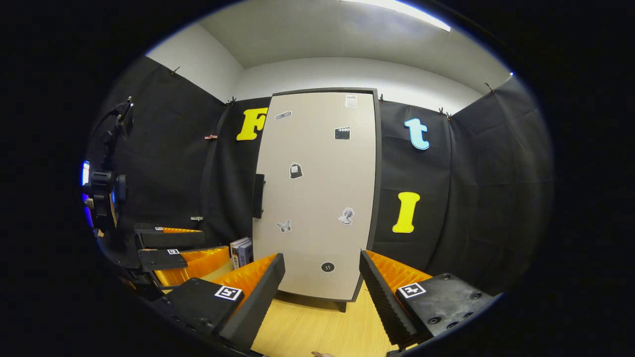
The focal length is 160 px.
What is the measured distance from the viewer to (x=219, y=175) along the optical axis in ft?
3.383

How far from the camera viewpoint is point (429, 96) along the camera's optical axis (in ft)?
3.005

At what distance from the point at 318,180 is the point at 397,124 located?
84.7 cm

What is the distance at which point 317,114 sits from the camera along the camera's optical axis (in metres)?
0.434

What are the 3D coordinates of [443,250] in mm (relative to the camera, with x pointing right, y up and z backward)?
(779, -480, -671)

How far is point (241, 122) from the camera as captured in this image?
103.2 cm

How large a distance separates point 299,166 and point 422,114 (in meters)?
1.063

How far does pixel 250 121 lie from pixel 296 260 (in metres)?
1.075

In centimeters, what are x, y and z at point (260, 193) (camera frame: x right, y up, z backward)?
(-17.1, -3.8, -44.4)

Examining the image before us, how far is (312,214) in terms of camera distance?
1.352 feet

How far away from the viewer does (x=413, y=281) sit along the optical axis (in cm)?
7.1

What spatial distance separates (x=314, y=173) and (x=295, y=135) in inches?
5.74

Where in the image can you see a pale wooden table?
(308, 327)

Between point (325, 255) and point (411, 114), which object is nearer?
point (325, 255)

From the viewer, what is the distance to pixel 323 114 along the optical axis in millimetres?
429

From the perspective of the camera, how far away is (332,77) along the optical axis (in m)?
1.107

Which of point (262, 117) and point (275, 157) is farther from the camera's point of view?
point (262, 117)

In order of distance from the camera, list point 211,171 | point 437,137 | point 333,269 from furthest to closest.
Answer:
point 211,171
point 437,137
point 333,269
